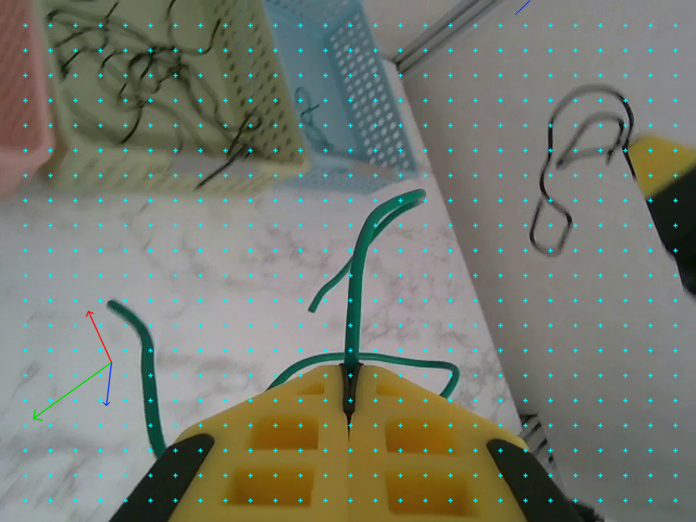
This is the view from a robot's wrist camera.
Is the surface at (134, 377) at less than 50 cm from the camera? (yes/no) Yes.
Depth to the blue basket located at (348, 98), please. 62.8 cm.
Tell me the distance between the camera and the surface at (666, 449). 63.2 cm.
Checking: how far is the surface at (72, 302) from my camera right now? 30.4 cm.
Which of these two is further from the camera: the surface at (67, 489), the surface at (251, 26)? The surface at (251, 26).
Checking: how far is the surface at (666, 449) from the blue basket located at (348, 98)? 71.0 cm.
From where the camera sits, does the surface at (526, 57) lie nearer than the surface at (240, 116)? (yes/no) No.
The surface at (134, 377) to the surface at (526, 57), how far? 75.9 cm.
